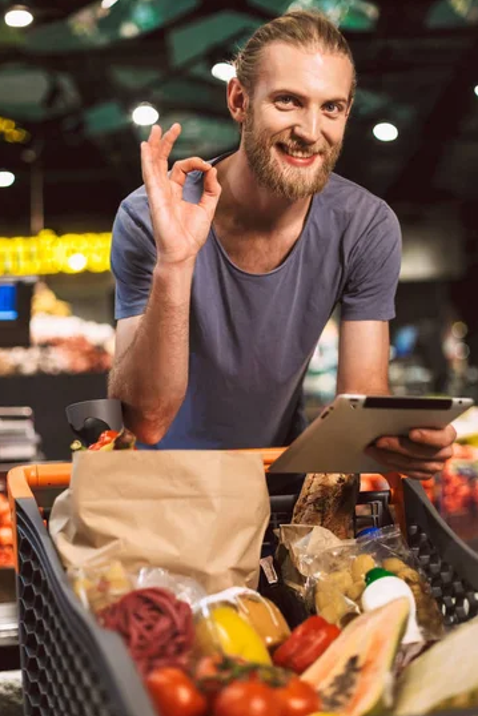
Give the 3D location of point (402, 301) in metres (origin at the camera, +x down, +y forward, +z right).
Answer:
(-0.92, 15.44, 2.67)

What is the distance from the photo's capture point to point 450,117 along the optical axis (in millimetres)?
9843

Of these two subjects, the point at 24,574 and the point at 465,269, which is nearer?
the point at 24,574

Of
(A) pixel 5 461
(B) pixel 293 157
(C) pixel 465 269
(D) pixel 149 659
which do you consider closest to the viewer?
(D) pixel 149 659

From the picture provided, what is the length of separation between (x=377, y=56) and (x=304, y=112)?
6.87 m

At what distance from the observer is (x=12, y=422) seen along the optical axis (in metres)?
4.67

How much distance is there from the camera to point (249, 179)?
1.90 m

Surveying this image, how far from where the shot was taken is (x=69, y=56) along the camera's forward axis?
8161 mm

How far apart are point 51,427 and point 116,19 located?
10.4 ft

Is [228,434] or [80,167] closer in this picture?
[228,434]

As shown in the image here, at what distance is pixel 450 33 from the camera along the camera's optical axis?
7739 millimetres

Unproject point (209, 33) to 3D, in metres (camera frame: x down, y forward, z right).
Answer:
(-2.61, 7.61, -0.24)

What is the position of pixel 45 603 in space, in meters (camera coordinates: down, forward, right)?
(0.26, 1.00, -0.20)

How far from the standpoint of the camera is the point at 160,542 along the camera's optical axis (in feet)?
3.39

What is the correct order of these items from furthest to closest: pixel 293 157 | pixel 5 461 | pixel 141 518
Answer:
pixel 5 461 → pixel 293 157 → pixel 141 518

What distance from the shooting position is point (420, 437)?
3.73 ft

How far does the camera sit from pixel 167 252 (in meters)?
1.56

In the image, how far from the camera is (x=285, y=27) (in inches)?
70.2

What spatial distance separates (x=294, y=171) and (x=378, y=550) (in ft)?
2.60

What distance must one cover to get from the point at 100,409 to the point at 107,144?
10431 mm

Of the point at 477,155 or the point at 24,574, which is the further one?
the point at 477,155

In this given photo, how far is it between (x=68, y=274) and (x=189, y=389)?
40.9ft

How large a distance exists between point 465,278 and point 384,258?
46.3 feet
